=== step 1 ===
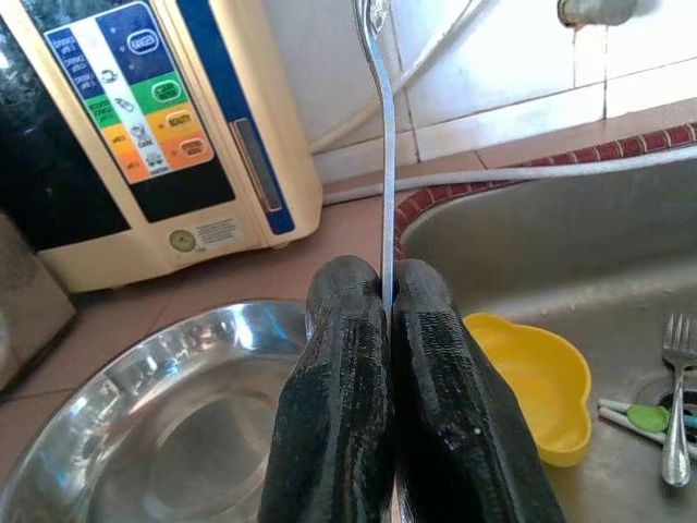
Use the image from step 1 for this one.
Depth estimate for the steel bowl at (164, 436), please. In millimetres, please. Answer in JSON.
{"result_mm": 232}
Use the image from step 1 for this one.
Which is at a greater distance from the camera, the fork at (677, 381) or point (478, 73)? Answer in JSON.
{"result": "point (478, 73)"}
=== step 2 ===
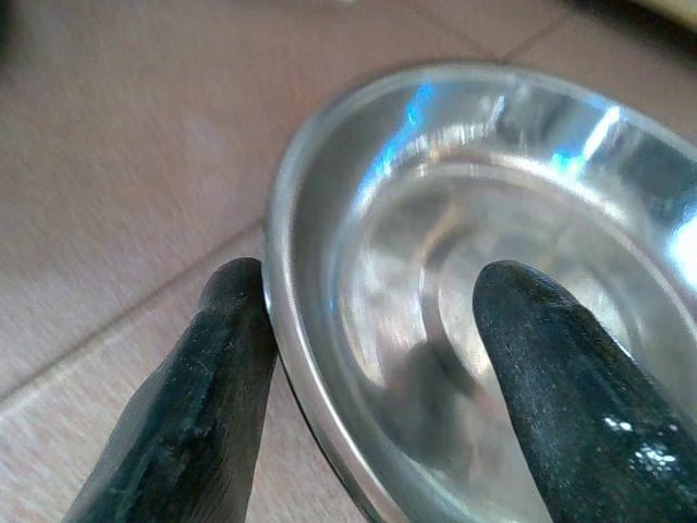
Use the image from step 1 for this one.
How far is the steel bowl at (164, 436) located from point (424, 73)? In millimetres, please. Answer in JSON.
{"result_mm": 385}
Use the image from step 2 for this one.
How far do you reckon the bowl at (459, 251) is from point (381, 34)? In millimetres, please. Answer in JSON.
{"result_mm": 121}
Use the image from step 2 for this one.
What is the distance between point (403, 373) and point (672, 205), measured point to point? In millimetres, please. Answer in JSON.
{"result_mm": 127}
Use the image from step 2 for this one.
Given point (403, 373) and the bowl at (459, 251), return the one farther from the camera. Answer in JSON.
{"result": "bowl at (459, 251)"}
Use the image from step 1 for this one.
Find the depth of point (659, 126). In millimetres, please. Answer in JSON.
{"result_mm": 408}
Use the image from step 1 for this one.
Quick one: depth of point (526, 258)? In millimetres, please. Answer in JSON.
{"result_mm": 430}
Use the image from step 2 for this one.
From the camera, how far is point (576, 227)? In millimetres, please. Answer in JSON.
{"result_mm": 172}
